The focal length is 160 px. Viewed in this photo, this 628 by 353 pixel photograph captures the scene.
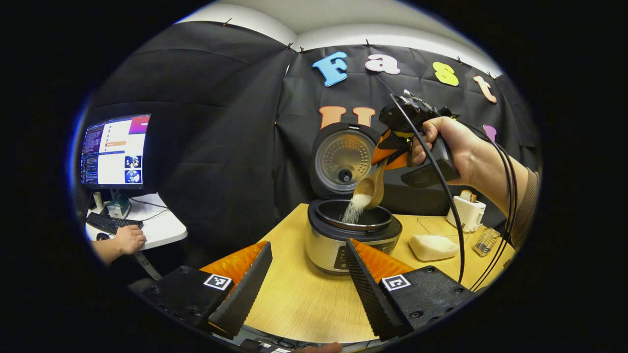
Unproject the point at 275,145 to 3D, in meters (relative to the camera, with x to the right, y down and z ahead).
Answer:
(-0.220, -0.212, 0.859)

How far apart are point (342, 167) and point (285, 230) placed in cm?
29.4

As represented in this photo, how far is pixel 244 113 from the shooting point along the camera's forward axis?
695 millimetres

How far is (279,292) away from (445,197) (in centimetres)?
83.7

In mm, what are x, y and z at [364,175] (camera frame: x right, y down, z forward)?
(149, -8, 442)

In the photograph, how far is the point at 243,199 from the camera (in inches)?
30.07

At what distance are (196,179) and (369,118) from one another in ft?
3.00

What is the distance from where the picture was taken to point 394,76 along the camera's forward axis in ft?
1.98

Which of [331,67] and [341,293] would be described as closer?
[341,293]

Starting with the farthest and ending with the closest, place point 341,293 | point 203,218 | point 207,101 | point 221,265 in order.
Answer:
point 203,218, point 207,101, point 341,293, point 221,265

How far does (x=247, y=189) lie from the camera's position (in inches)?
30.56

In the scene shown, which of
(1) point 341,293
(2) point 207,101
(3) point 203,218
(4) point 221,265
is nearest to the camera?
(4) point 221,265

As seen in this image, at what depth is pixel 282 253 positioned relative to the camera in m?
0.35

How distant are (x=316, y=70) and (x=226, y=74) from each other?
57.2cm

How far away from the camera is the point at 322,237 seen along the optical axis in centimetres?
25.4

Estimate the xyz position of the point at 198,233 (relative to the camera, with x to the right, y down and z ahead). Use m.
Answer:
(-0.592, 0.324, 0.592)

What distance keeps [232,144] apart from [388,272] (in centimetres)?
80.5

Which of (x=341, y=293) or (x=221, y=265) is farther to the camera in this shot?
(x=341, y=293)

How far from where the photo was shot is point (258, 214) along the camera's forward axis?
0.83 m

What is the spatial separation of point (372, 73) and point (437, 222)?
0.98 meters

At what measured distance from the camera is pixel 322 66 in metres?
0.77

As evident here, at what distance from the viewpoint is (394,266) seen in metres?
0.08

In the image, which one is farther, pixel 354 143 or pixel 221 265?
pixel 354 143
